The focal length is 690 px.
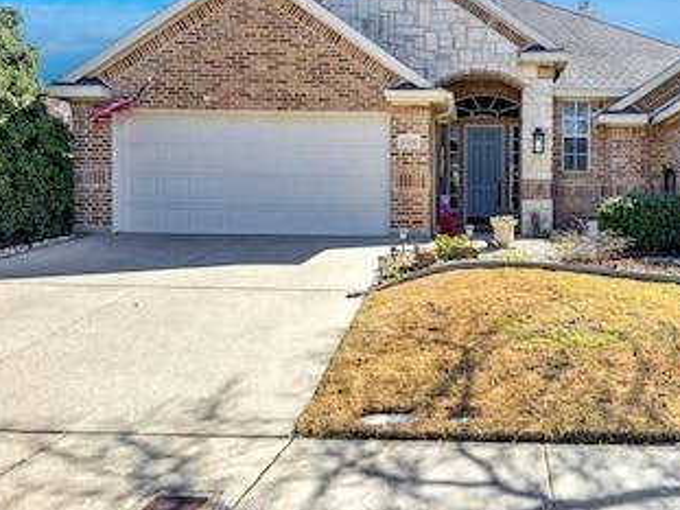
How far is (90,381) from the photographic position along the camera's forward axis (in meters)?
6.26

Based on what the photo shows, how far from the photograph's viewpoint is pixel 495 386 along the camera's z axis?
5435mm

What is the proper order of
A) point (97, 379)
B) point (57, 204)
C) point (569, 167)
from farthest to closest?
point (569, 167), point (57, 204), point (97, 379)

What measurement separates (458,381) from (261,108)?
894 centimetres

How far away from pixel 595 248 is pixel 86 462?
7773 millimetres

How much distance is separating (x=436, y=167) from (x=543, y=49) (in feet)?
12.0

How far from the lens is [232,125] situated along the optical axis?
44.6 ft

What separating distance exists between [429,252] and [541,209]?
7259 millimetres

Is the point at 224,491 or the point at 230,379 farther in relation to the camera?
the point at 230,379

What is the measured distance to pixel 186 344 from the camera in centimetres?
706

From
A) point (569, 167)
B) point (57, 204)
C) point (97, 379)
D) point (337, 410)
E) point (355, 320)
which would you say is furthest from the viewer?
point (569, 167)

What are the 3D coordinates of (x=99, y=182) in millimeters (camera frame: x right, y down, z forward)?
(-4406, -1402, 14037)

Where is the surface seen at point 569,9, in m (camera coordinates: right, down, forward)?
(7.22, -7.73, 20.40)

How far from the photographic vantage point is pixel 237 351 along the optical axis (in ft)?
22.4

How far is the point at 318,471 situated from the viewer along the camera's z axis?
4.35 meters

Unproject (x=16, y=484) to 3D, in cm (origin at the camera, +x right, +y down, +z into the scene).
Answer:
(-181, 131, 445)

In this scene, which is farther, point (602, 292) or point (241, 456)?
point (602, 292)

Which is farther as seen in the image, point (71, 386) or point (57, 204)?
point (57, 204)

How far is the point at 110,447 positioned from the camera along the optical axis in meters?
4.94

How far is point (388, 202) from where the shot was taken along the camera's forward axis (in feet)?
43.7

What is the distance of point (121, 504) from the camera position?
410cm

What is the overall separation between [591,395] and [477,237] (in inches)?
434

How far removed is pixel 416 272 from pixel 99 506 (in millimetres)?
5433
